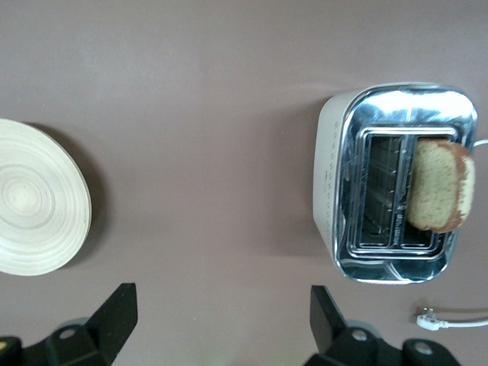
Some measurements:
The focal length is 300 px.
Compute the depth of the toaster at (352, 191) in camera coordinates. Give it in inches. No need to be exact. 14 in.
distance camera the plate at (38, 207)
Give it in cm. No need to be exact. 55 cm.
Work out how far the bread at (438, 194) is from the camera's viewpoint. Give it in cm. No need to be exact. 33 cm.
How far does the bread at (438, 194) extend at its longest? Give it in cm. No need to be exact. 10 cm.
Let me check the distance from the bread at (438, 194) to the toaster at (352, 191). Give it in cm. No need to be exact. 9 cm.
